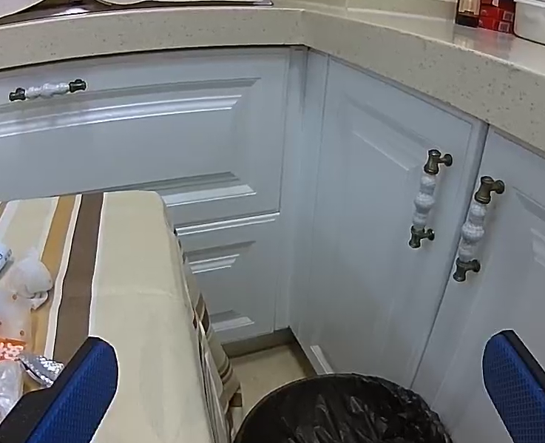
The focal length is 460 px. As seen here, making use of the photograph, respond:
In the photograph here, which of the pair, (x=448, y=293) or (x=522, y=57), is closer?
(x=522, y=57)

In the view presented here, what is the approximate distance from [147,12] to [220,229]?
41.2cm

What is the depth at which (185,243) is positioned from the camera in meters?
0.823

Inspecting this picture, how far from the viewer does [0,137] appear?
597mm

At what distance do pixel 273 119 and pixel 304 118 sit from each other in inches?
2.19

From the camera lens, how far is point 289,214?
873mm

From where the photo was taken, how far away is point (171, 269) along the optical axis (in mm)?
432

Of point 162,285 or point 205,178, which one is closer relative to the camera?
point 162,285

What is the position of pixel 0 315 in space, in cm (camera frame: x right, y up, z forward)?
(-21.7, -7.5, 30.9)

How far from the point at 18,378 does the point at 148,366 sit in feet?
0.328

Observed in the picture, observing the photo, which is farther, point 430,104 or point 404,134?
point 404,134

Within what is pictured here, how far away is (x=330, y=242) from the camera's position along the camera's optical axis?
2.518 ft

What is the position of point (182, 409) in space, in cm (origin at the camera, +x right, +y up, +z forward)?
(-6.4, -13.0, 29.2)

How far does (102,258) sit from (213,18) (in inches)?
15.38

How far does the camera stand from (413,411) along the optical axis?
0.555 meters

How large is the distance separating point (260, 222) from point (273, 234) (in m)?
0.041

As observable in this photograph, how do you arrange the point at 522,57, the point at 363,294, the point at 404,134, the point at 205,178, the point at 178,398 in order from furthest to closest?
1. the point at 205,178
2. the point at 363,294
3. the point at 404,134
4. the point at 522,57
5. the point at 178,398

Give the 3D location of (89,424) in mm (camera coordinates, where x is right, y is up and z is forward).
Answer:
(-44, -48, 95)

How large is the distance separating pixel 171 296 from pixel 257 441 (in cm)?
27.4

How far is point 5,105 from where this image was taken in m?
0.578

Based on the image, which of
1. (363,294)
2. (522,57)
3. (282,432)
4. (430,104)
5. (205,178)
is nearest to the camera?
(522,57)

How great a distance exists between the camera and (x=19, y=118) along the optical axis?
599 mm

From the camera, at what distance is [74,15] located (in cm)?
55.3
